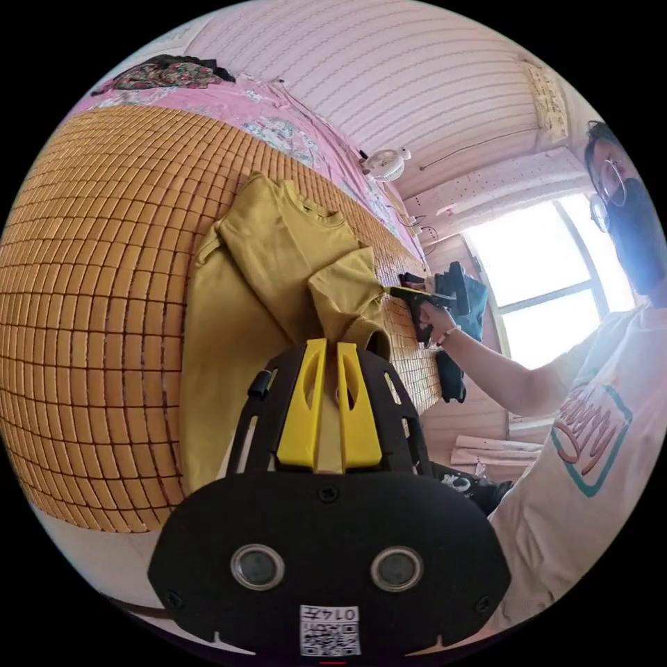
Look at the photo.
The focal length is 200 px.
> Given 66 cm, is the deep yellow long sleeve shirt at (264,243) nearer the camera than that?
Yes
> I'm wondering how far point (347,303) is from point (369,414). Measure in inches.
14.9 in
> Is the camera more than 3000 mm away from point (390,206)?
No
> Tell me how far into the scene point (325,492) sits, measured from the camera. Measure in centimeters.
4.9 cm
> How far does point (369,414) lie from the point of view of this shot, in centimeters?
7.6 cm
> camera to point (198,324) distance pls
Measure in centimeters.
20.7 cm
